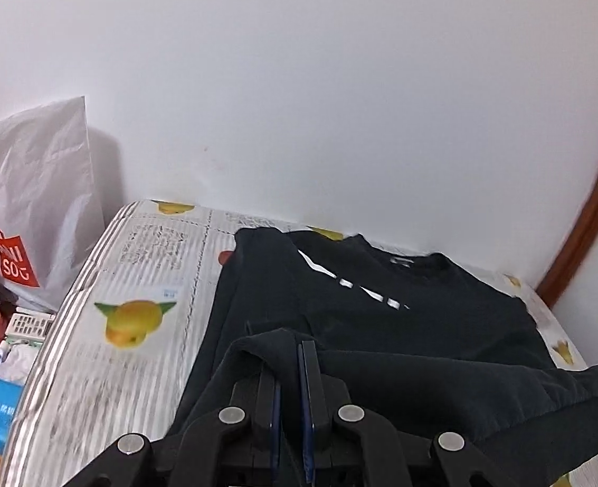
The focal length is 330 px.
Locate a black shirt and estimate the distance from the camera (cm). Return JSON.
Answer:
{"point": [398, 319], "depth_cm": 35.9}
